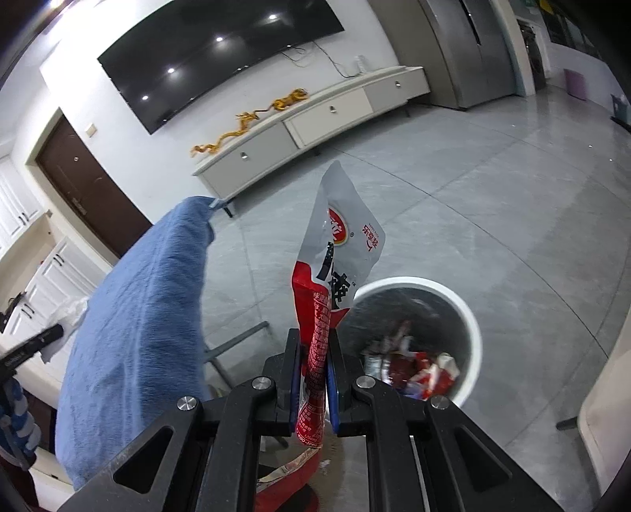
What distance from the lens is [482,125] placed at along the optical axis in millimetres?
1014

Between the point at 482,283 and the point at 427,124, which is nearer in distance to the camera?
the point at 482,283

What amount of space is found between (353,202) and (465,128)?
5.205ft

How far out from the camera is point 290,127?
1309 millimetres

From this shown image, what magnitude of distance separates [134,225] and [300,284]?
2823 mm

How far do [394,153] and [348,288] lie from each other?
1329 mm

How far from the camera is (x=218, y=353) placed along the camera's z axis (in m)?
0.489

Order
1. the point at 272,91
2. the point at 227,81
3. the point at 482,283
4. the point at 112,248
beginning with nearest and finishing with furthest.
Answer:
1. the point at 482,283
2. the point at 227,81
3. the point at 272,91
4. the point at 112,248

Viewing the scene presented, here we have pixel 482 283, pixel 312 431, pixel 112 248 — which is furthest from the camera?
pixel 112 248

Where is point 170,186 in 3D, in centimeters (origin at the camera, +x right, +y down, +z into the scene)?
(-106.3, -66.4, 152.8)

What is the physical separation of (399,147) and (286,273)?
3.192 ft

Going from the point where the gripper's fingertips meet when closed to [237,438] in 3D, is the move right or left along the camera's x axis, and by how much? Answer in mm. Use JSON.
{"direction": "left", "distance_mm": 21}

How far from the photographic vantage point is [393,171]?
1066 mm

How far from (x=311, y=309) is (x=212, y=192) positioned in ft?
5.039

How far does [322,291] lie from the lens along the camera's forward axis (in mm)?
97

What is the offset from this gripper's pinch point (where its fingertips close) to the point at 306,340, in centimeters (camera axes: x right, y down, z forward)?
(-0.3, -0.7, -2.4)

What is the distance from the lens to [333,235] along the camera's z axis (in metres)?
0.103

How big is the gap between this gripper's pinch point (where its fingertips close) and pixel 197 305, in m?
0.267

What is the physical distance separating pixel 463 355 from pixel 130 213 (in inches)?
112.17

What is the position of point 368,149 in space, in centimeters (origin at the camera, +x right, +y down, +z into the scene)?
(35.1, -76.5, 132.6)

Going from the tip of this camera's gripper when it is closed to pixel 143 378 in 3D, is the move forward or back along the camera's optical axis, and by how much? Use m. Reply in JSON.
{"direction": "forward", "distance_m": 0.066}

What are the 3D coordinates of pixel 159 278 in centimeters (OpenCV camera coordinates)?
(-23.1, 0.6, 32.1)

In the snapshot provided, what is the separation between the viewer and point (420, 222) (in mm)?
785

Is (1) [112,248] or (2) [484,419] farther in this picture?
(1) [112,248]

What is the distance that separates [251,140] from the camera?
1.285 meters

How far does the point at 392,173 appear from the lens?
1050mm
